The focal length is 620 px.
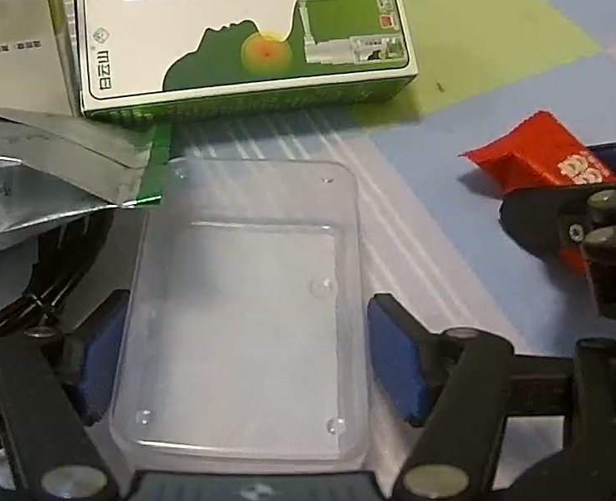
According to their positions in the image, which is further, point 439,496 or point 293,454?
point 293,454

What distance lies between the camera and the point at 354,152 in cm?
21.5

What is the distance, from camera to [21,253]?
17.5cm

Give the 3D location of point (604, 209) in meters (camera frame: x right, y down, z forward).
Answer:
(0.073, -0.008, 0.139)

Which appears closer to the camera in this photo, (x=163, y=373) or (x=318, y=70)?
(x=163, y=373)

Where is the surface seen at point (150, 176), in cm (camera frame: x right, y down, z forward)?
(-3.9, -1.8, 15.1)

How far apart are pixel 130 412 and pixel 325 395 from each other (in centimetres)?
5.1

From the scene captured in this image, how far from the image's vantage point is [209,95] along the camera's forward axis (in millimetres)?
189

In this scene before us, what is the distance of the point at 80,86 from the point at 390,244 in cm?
11.6

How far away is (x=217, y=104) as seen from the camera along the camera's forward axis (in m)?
0.197

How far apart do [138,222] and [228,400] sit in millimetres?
65

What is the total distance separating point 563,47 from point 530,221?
5.11 inches

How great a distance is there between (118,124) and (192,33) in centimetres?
3.8

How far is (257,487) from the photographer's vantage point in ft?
0.213

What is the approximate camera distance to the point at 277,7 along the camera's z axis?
19.4 cm

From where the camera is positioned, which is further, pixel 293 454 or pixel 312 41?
pixel 312 41

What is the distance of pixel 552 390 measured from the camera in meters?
0.096

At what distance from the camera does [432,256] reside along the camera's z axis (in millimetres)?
192

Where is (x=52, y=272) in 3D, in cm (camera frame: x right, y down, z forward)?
(-6.9, 0.7, 15.8)

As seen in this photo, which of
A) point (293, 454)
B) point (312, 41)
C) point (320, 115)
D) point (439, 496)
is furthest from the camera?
point (320, 115)

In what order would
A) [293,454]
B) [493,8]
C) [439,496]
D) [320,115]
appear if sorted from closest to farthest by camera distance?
[439,496] < [293,454] < [320,115] < [493,8]

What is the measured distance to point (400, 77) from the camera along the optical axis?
203mm

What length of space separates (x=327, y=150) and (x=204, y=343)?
0.275ft
